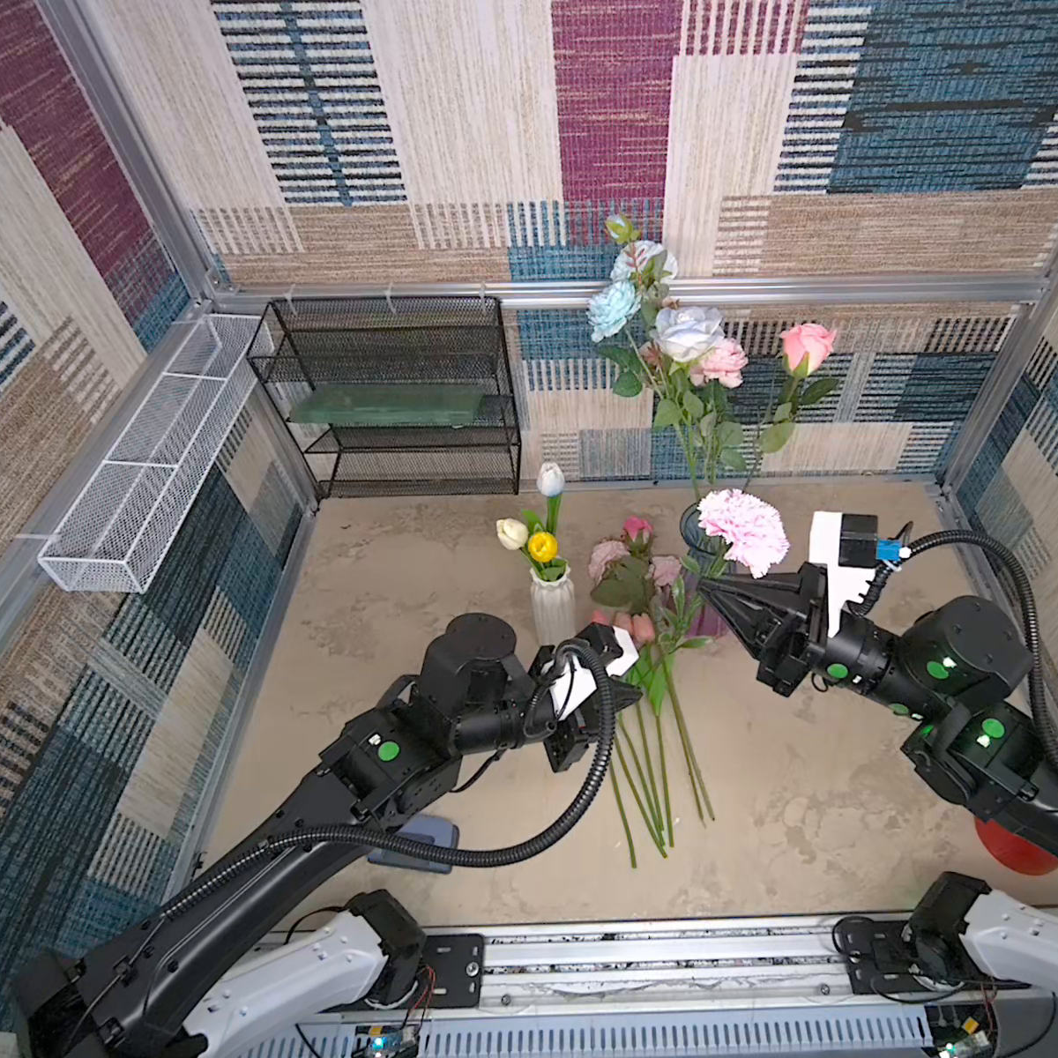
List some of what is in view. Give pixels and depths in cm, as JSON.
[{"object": "yellow tulip", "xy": [543, 547], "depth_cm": 73.7}, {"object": "black mesh shelf rack", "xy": [414, 395], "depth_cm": 108.7}, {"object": "pale white tulip back", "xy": [551, 482], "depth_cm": 81.4}, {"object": "green pad on shelf", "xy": [324, 404], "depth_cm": 100.1}]
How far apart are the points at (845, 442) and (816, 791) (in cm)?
63.9
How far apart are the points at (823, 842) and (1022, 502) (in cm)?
63.6
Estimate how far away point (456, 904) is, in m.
0.80
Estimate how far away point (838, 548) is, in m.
0.48
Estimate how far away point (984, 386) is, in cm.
111.1
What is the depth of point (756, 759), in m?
0.91
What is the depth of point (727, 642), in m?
1.02
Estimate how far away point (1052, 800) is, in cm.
47.1
